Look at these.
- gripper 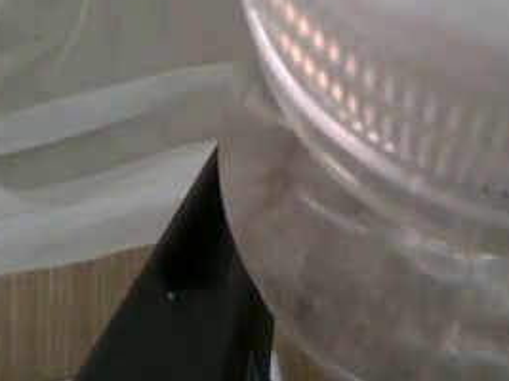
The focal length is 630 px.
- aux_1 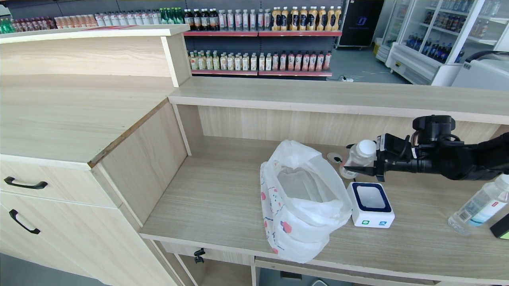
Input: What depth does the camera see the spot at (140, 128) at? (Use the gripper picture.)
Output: Approx. 10.3 inches
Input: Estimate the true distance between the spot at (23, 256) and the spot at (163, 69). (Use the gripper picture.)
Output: Approx. 5.0 inches
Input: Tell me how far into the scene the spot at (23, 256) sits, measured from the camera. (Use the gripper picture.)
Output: Approx. 6.5 inches
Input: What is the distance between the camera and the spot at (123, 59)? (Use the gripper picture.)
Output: Approx. 10.5 inches
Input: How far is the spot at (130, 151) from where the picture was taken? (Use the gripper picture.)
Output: Approx. 10.1 inches
